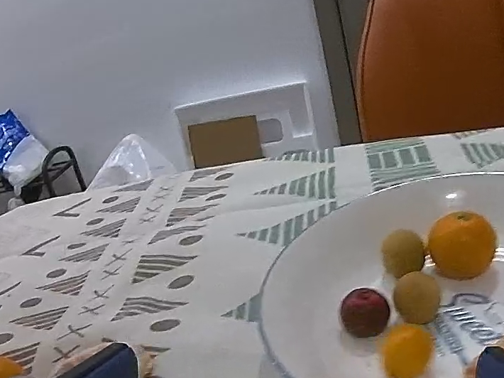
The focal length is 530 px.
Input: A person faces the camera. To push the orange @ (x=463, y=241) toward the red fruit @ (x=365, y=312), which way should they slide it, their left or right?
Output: right
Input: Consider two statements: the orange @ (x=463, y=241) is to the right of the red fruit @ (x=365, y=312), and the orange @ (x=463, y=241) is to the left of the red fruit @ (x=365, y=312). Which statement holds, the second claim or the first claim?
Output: the first claim
